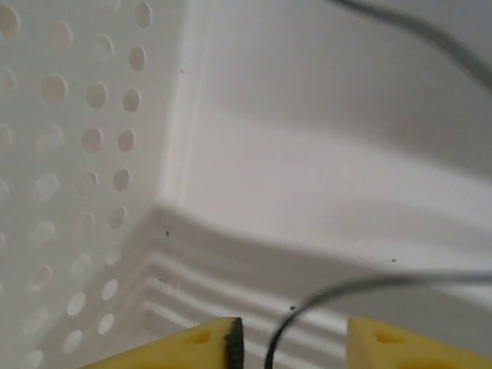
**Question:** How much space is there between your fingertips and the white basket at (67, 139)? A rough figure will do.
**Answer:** 0.09 meters.

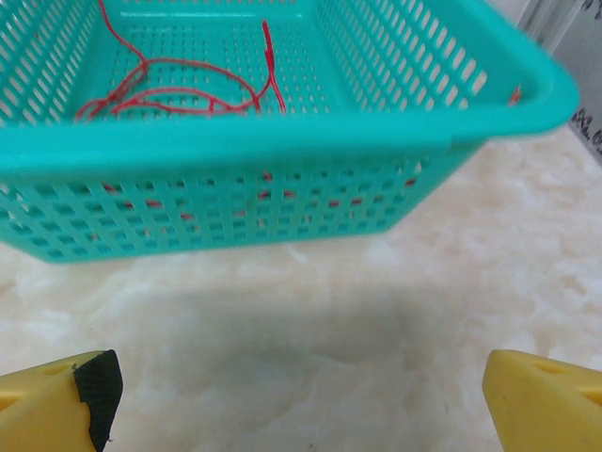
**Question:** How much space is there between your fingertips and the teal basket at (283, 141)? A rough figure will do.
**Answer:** 0.06 meters.

